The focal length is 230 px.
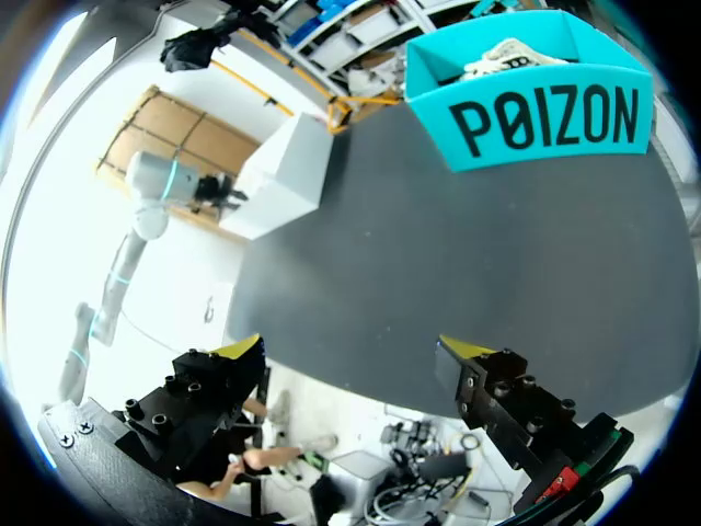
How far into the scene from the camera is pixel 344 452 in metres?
0.984

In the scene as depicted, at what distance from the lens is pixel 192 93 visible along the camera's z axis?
1.234 meters

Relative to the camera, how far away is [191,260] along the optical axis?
1.312 metres

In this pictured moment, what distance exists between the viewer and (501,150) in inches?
10.08

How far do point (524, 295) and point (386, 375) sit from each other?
214 millimetres

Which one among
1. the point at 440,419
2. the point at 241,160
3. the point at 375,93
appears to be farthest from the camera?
the point at 375,93

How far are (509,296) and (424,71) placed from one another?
436mm

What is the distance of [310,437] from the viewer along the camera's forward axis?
1166 millimetres

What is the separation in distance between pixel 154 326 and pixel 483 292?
66.78 inches

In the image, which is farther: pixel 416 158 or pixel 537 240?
pixel 416 158

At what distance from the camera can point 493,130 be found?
0.754 ft

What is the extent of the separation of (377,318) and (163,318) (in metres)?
1.514

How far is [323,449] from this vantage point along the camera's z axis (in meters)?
1.050

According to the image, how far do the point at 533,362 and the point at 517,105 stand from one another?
0.981 ft

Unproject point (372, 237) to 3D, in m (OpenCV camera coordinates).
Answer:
(0.041, -0.039, 0.412)

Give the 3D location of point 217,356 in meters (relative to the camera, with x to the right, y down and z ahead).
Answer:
(-0.052, 0.038, 0.075)

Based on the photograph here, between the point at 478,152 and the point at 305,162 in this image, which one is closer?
the point at 478,152

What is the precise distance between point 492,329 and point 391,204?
273 millimetres

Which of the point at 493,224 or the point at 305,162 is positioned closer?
the point at 493,224

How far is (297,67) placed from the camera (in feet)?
4.864

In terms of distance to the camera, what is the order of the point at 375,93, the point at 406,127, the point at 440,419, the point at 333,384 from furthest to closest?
1. the point at 375,93
2. the point at 440,419
3. the point at 406,127
4. the point at 333,384

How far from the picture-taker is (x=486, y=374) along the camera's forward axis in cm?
6.1

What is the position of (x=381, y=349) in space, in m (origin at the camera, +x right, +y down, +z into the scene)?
(0.047, 0.132, 0.321)
